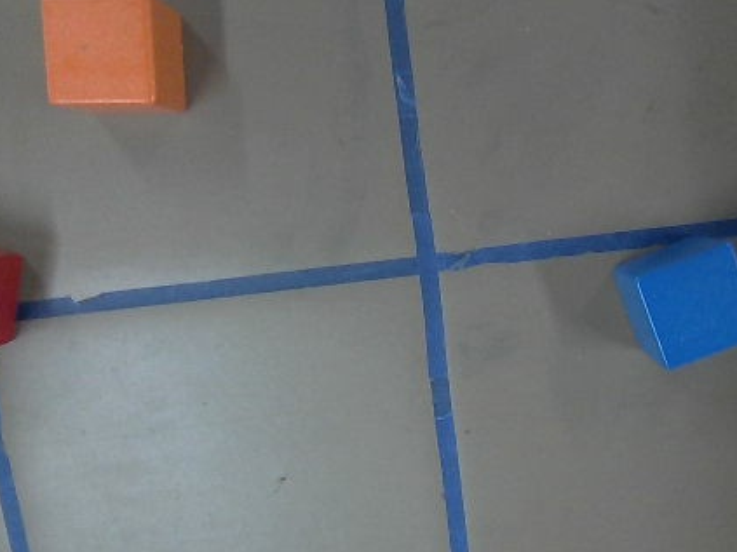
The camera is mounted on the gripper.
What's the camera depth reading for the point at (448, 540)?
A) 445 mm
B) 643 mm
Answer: A)
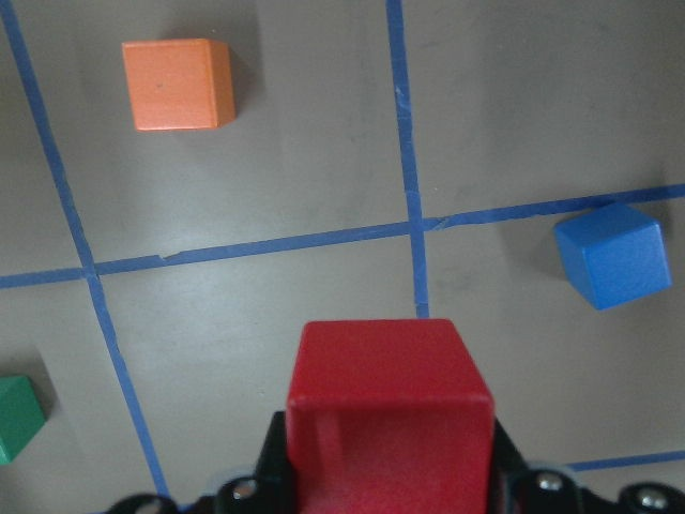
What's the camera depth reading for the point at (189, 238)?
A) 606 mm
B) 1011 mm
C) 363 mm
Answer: C)
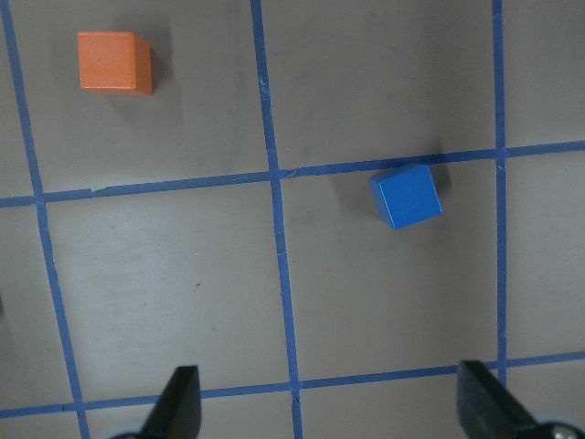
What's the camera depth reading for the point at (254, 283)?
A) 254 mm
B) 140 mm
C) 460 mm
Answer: C)
